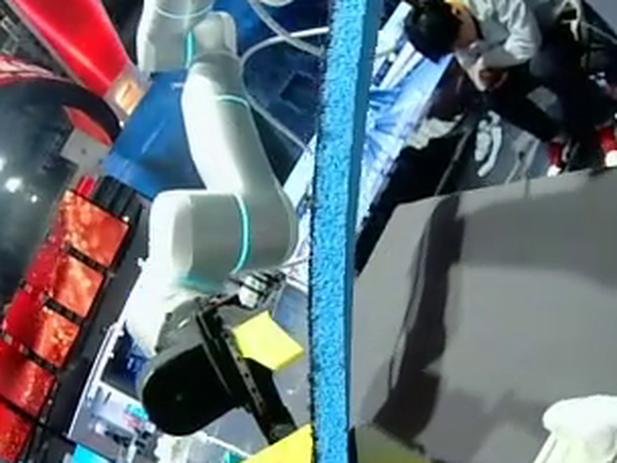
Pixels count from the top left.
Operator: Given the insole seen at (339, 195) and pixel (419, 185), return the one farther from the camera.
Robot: Pixel (419, 185)
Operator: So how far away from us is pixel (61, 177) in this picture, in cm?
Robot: 602.6 centimetres
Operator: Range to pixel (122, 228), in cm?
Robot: 631.8 centimetres
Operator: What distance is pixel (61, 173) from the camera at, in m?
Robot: 6.014 metres
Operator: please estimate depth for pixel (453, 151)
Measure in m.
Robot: 2.858 metres
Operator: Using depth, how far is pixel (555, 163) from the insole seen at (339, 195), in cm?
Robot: 191.9 centimetres
